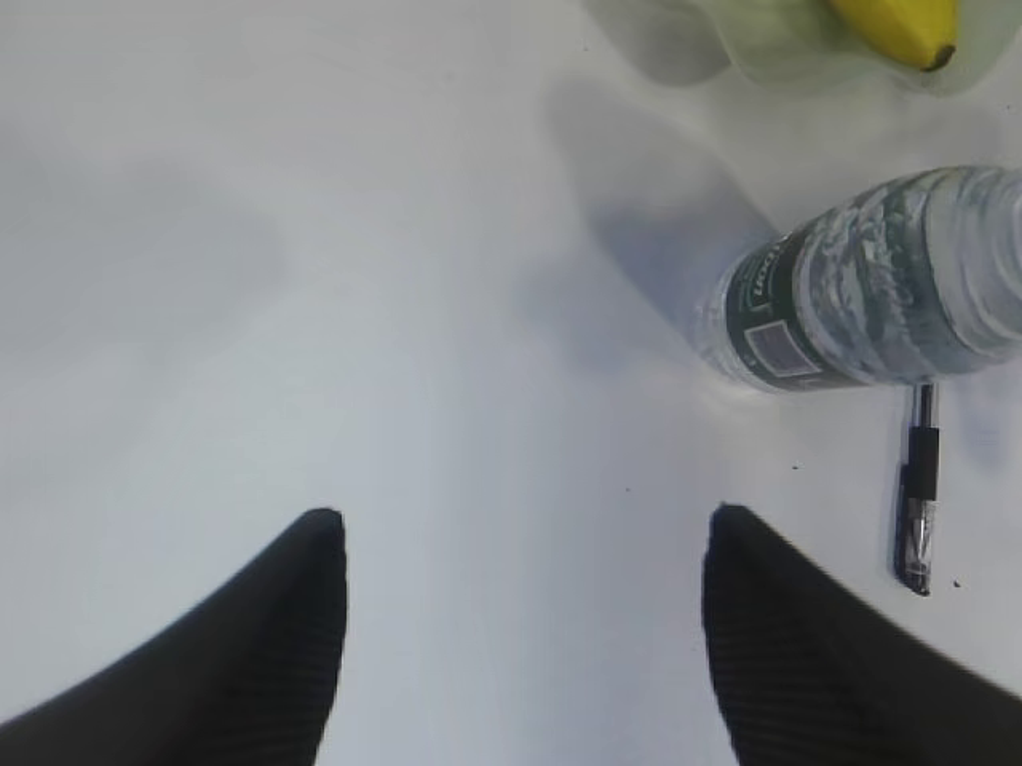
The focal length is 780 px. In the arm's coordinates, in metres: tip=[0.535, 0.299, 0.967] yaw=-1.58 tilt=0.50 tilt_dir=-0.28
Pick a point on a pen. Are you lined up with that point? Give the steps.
Pen: pixel (917, 498)
Where the gripper would land: (448, 495)
Error right in the picture ≈ 0.193 m
Error up in the picture ≈ 0.000 m
Picture right, in the arm's axes = (cos(yaw), sin(yaw)) = (cos(-1.58), sin(-1.58)) = (-0.009, -1.000)
Picture up, in the arm's axes = (-sin(yaw), cos(yaw)) = (1.000, -0.009)
Move = error right × picture right + error up × picture up = 0.193 × (-0.009, -1.000) + 0.000 × (1.000, -0.009) = (-0.002, -0.193) m
Target = tip + move = (0.535, 0.299) + (-0.002, -0.193) = (0.533, 0.106) m
Length of the move = √((-0.002)² + (-0.193)²) = 0.193 m
Lined up (within 0.02 m)? 0.193 ≥ 0.02, so no
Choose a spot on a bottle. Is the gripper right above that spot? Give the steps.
Bottle: pixel (896, 288)
Where the gripper would land: (448, 495)
Error right in the picture ≈ 0.109 m
Error up in the picture ≈ 0.061 m
Picture right, in the arm's axes = (cos(yaw), sin(yaw)) = (cos(-1.58), sin(-1.58)) = (-0.009, -1.000)
Picture up, in the arm's axes = (-sin(yaw), cos(yaw)) = (1.000, -0.009)
Move = error right × picture right + error up × picture up = 0.109 × (-0.009, -1.000) + 0.061 × (1.000, -0.009) = (0.060, -0.110) m
Target = tip + move = (0.535, 0.299) + (0.060, -0.110) = (0.595, 0.189) m
Length of the move = √(0.060² + (-0.110)²) = 0.125 m
Lined up (within 0.02 m)? 0.125 ≥ 0.02, so no
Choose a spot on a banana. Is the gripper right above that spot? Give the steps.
Banana: pixel (914, 32)
Where the gripper would land: (448, 495)
Error right in the picture ≈ 0.166 m
Error up in the picture ≈ 0.174 m
Picture right, in the arm's axes = (cos(yaw), sin(yaw)) = (cos(-1.58), sin(-1.58)) = (-0.009, -1.000)
Picture up, in the arm's axes = (-sin(yaw), cos(yaw)) = (1.000, -0.009)
Move = error right × picture right + error up × picture up = 0.166 × (-0.009, -1.000) + 0.174 × (1.000, -0.009) = (0.173, -0.168) m
Target = tip + move = (0.535, 0.299) + (0.173, -0.168) = (0.708, 0.131) m
Length of the move = √(0.173² + (-0.168)²) = 0.241 m
Lined up (within 0.02 m)? 0.241 ≥ 0.02, so no
